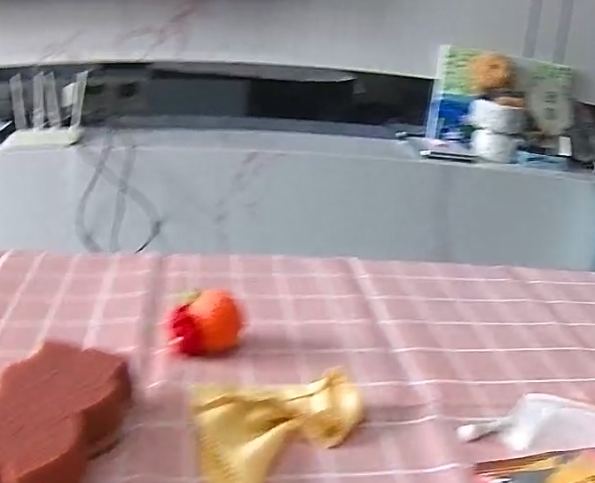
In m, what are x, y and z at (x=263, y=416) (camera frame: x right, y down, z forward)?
(-0.020, 0.098, 0.364)

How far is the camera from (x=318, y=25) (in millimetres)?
1727

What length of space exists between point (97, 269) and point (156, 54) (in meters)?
1.275

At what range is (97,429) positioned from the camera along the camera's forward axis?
0.329 metres

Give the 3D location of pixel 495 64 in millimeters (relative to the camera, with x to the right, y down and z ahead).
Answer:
(515, -493, 1690)

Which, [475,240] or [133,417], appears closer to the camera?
[133,417]

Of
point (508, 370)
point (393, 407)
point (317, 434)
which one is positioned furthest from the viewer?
point (508, 370)

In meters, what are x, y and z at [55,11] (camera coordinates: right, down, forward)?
(-0.666, -0.644, 1.650)

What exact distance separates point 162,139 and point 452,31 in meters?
0.833

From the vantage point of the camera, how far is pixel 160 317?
49.7 centimetres

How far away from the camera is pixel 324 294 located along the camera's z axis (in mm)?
557

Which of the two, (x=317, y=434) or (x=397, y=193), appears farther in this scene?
(x=397, y=193)

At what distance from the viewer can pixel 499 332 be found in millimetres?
513

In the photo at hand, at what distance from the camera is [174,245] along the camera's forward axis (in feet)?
5.321

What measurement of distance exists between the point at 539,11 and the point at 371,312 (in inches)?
60.76

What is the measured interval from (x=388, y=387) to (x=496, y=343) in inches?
4.71

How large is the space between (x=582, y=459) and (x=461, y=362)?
152 mm

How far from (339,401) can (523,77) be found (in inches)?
63.68

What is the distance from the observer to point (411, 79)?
1799 millimetres

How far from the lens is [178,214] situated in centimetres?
159.9

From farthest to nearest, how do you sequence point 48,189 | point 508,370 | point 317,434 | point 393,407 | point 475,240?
point 475,240, point 48,189, point 508,370, point 393,407, point 317,434

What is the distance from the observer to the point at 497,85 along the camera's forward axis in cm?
170.3

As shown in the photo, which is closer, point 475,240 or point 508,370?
point 508,370
